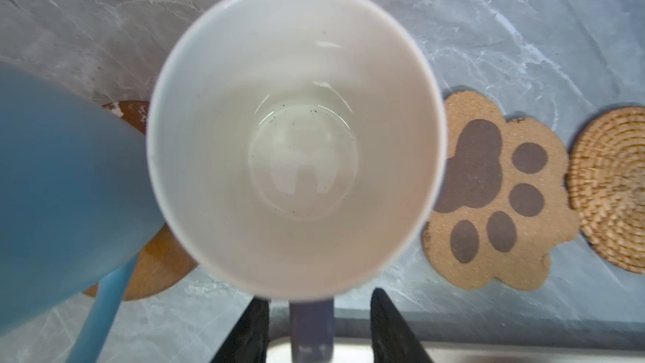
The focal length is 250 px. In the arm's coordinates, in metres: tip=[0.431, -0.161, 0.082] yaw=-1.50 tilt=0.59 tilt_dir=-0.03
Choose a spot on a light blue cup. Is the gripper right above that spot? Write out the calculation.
Light blue cup: pixel (68, 215)
Going straight down, the gripper lands at: (319, 305)
Offset right in the image ~ -0.071 m
Offset up in the image ~ 0.034 m
Image right, in the arm's axes = (cos(yaw), sin(yaw)) = (cos(-1.50), sin(-1.50)) = (0.071, -0.997)
Image up, in the arm's axes = (-sin(yaw), cos(yaw)) = (0.997, 0.071)
Move = offset right * image right + offset up * image up = -0.071 * (0.071, -0.997) + 0.034 * (0.997, 0.071) = (0.029, 0.073) m
Target = tip + move = (0.431, -0.161) + (0.029, 0.073) = (0.460, -0.088) m
Distance to move = sqrt(0.029**2 + 0.073**2) = 0.079 m
Lined up (within 0.02 m)? 0.079 >= 0.02, so no
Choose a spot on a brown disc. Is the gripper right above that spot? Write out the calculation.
Brown disc: pixel (164, 264)
Going straight down, the gripper lands at: (319, 305)
Offset right in the image ~ -0.087 m
Offset up in the image ~ 0.001 m
Image right, in the arm's axes = (cos(yaw), sin(yaw)) = (cos(-1.50), sin(-1.50)) = (0.071, -0.997)
Image up, in the arm's axes = (-sin(yaw), cos(yaw)) = (0.997, 0.071)
Move = offset right * image right + offset up * image up = -0.087 * (0.071, -0.997) + 0.001 * (0.997, 0.071) = (-0.005, 0.087) m
Target = tip + move = (0.431, -0.161) + (-0.005, 0.087) = (0.426, -0.074) m
Distance to move = sqrt((-0.005)**2 + 0.087**2) = 0.087 m
Lined up (within 0.02 m)? 0.087 >= 0.02, so no
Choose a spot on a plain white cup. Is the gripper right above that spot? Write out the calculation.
Plain white cup: pixel (296, 141)
Going straight down, the gripper lands at: (319, 305)
Offset right in the image ~ -0.010 m
Offset up in the image ~ 0.069 m
Image right, in the arm's axes = (cos(yaw), sin(yaw)) = (cos(-1.50), sin(-1.50)) = (0.071, -0.997)
Image up, in the arm's axes = (-sin(yaw), cos(yaw)) = (0.997, 0.071)
Move = offset right * image right + offset up * image up = -0.010 * (0.071, -0.997) + 0.069 * (0.997, 0.071) = (0.068, 0.015) m
Target = tip + move = (0.431, -0.161) + (0.068, 0.015) = (0.499, -0.146) m
Distance to move = sqrt(0.068**2 + 0.015**2) = 0.070 m
Lined up (within 0.02 m)? 0.070 >= 0.02, so no
